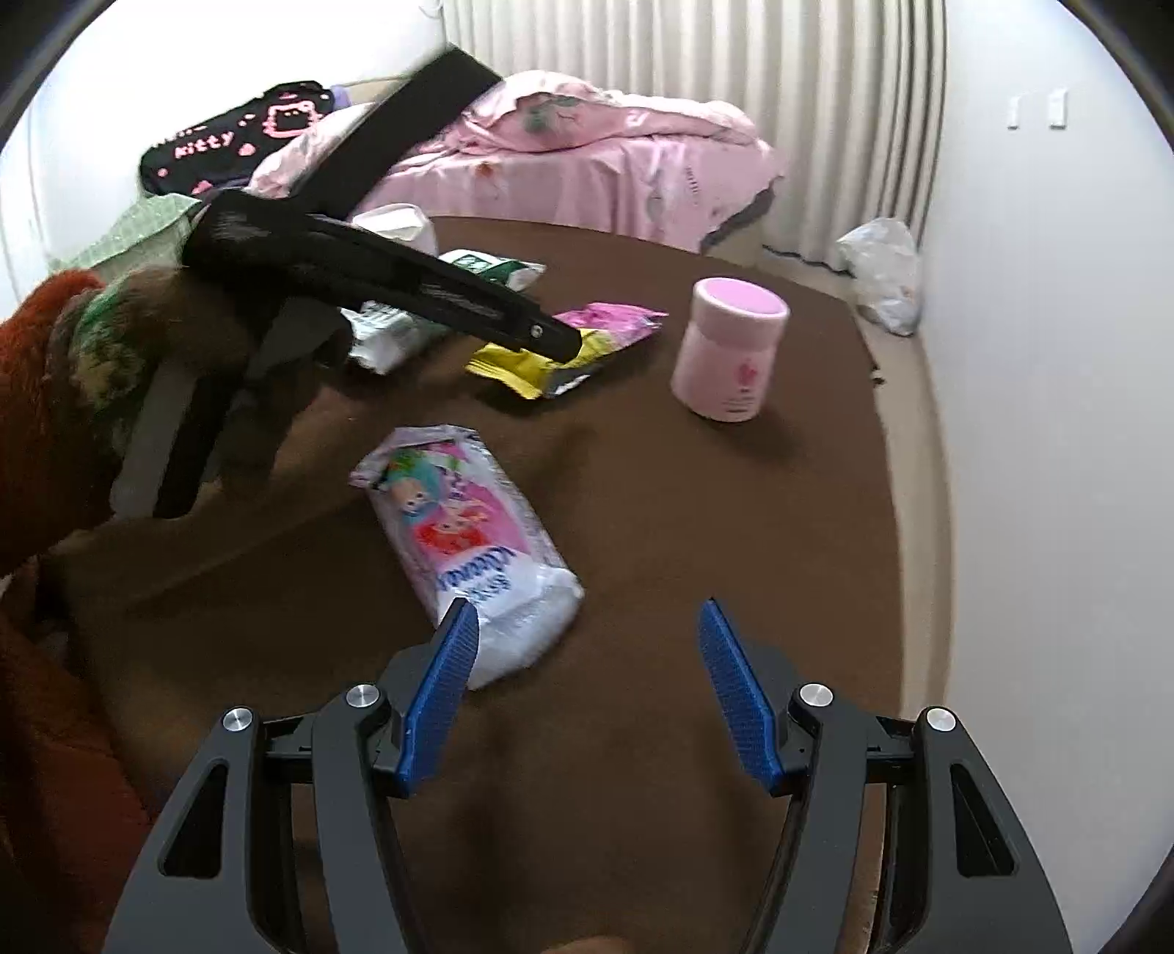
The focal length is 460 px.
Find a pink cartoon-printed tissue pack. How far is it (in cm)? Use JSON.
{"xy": [463, 536], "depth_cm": 15.3}
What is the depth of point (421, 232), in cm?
26.2
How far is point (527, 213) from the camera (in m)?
0.55
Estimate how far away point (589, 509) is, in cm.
19.5
